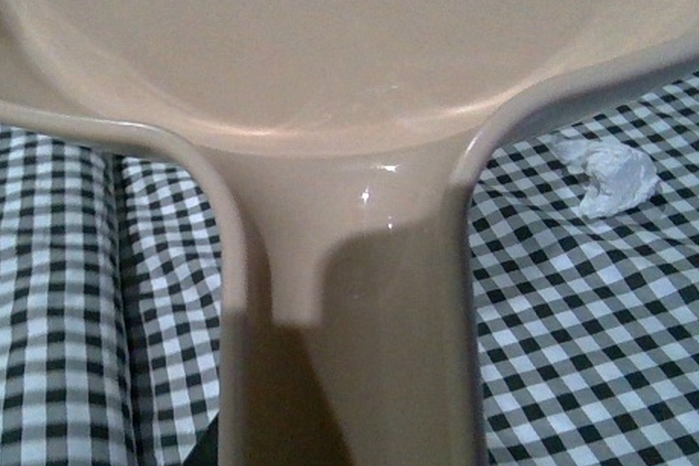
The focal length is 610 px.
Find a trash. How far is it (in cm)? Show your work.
Pixel: (622, 171)
Edges: (594, 141), (626, 210)
Apparent size = sqrt((626 - 594)^2 + (210 - 141)^2) = 76 px
Actual size: about 5.4 cm
Depth = focal length * actual size / apparent size = 610 * 5.4 / 76 = 43.3 cm
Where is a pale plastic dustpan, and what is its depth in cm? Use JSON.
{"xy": [334, 63], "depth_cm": 14.7}
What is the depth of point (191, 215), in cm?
47.9
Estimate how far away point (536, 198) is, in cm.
45.0
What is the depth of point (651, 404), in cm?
33.3
